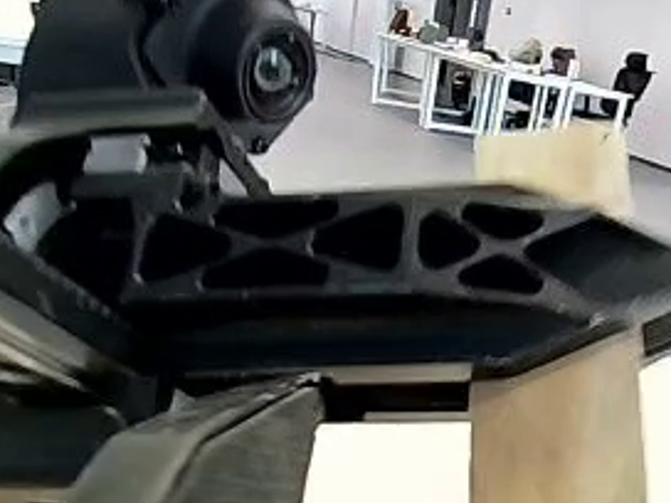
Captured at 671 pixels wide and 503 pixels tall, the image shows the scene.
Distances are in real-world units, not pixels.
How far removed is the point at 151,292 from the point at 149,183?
21 mm

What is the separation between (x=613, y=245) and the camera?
0.11 m

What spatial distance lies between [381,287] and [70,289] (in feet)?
0.13

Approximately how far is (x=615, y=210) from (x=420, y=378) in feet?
0.14

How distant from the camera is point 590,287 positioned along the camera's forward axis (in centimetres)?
10.7

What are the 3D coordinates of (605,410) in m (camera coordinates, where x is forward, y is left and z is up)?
(0.102, -0.039, -0.023)

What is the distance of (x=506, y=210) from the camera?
0.371ft

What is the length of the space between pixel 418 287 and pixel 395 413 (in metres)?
0.03

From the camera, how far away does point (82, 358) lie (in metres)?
0.11

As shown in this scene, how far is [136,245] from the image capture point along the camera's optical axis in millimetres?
125

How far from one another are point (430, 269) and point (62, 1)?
10.1 cm

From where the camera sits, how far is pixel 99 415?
0.12 meters

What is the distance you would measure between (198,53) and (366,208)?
68 mm

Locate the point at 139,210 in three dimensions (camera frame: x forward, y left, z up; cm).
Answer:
(12.8, 2.9, 0.6)

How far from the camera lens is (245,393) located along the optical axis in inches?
3.66

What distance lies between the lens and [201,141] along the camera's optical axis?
0.484 feet

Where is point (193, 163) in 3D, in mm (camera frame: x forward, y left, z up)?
(147, 24, 15)

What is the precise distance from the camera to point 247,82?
0.17m
